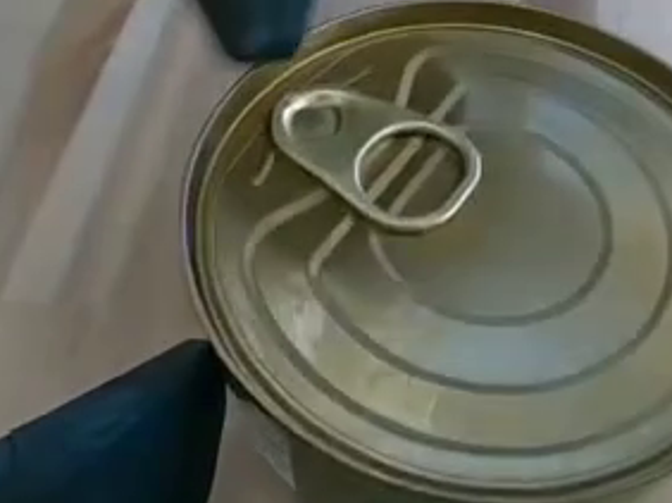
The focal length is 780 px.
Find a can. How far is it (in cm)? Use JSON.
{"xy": [480, 270], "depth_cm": 9.9}
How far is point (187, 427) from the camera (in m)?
0.092
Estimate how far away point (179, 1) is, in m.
0.176
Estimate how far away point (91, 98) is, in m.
0.157
